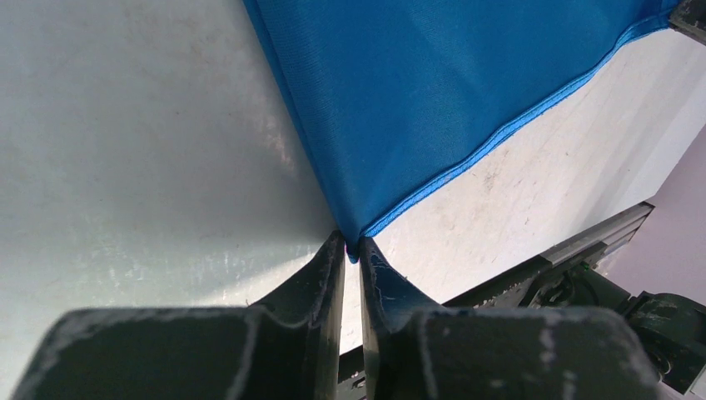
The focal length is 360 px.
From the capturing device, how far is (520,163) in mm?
224

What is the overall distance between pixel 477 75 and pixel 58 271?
0.522ft

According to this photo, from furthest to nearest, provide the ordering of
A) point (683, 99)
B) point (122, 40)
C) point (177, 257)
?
point (683, 99)
point (177, 257)
point (122, 40)

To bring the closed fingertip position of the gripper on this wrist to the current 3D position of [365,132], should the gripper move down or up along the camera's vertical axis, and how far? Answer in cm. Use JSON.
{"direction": "up", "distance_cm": 4.3}

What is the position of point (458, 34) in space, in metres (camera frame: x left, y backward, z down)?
(-0.039, -0.133, -0.063)

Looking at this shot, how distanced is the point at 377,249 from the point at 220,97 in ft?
0.23

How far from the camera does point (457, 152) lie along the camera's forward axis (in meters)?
0.17

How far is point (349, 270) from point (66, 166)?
0.12 m

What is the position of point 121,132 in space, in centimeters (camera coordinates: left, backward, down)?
(5.6, -8.5, -1.7)

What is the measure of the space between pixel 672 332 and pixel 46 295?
18.94 inches

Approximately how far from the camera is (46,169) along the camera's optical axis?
0.08 meters

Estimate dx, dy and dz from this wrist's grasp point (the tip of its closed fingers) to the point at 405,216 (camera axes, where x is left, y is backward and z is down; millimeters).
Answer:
(-27, -27, -11)

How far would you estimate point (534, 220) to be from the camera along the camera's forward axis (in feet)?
0.96

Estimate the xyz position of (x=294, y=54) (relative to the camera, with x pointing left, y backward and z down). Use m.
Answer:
(0.017, -0.098, -0.040)

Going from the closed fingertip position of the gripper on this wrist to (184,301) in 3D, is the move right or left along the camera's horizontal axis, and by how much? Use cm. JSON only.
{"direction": "left", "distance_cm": 5.7}

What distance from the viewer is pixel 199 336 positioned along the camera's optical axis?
3.2 cm

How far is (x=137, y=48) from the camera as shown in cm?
7.9

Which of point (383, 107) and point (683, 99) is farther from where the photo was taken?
point (683, 99)

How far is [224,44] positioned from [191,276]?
0.07 m

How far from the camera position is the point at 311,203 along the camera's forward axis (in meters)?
0.14

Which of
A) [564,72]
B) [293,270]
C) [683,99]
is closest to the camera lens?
[293,270]

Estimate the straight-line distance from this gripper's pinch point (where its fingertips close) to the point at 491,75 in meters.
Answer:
0.10

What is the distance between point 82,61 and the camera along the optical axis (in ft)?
0.24

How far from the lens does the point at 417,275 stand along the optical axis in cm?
21.8

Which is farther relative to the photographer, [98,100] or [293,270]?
[293,270]

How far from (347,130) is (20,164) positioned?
85mm
